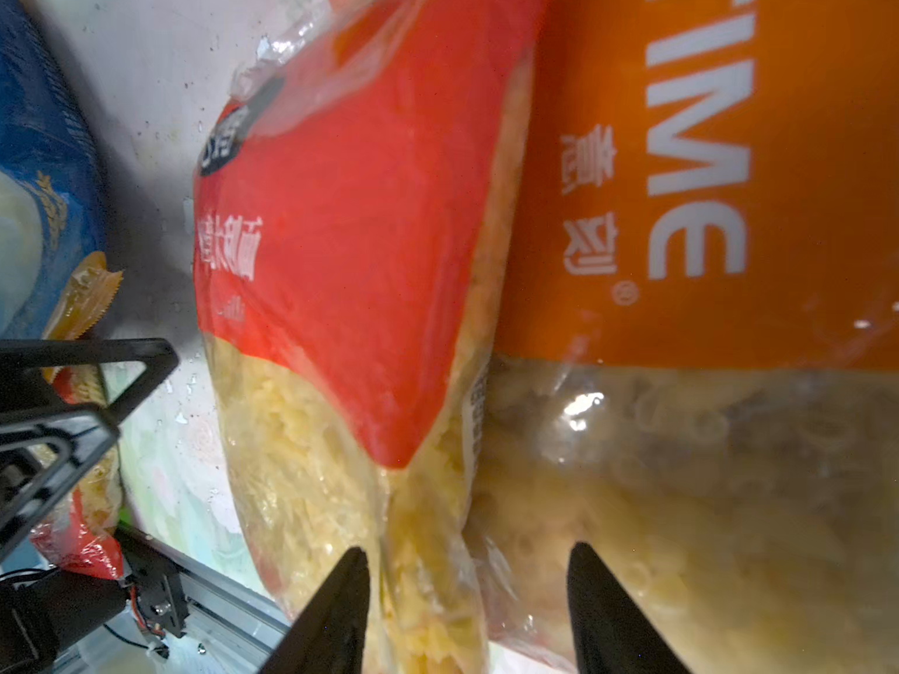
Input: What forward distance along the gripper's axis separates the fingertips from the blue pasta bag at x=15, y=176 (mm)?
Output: 172 mm
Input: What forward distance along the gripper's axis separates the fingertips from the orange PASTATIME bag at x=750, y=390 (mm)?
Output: 8 mm
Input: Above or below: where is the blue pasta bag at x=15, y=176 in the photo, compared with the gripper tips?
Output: above
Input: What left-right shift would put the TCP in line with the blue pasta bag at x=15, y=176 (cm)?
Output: left 24 cm
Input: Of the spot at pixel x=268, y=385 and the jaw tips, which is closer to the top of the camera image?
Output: the spot at pixel x=268, y=385
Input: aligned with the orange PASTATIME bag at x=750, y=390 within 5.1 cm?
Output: no
